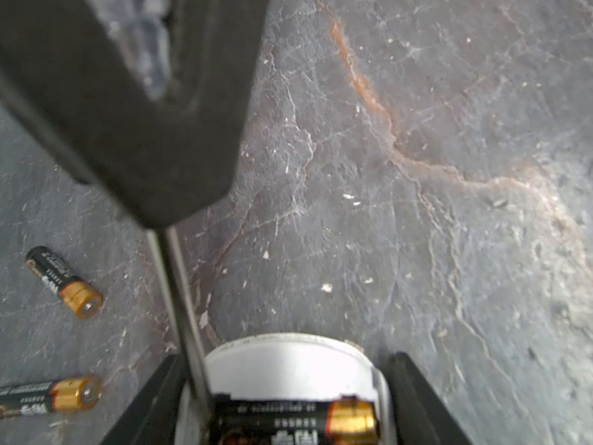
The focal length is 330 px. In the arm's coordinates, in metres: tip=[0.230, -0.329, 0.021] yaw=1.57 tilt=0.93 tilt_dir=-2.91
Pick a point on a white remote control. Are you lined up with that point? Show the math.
White remote control: at (283, 348)
Spot straight below the gripper: (283, 379)
Gap right in the image ≈ 0.001 m
Gap up in the image ≈ 0.007 m
Image right, in the arm's axes = (cos(yaw), sin(yaw)) = (cos(1.57), sin(1.57)) = (0.001, 1.000)
Image up, in the arm's axes = (-sin(yaw), cos(yaw)) = (-1.000, 0.001)
Move = gap right * image right + gap up * image up = 0.001 * (0.001, 1.000) + 0.007 * (-1.000, 0.001) = (-0.007, 0.001) m
Target = tip + move = (0.230, -0.329) + (-0.007, 0.001) = (0.223, -0.328) m
Distance to move = sqrt((-0.007)^2 + 0.001^2) = 0.007 m
Lined up (within 0.02 m)? 0.007 < 0.02, so yes
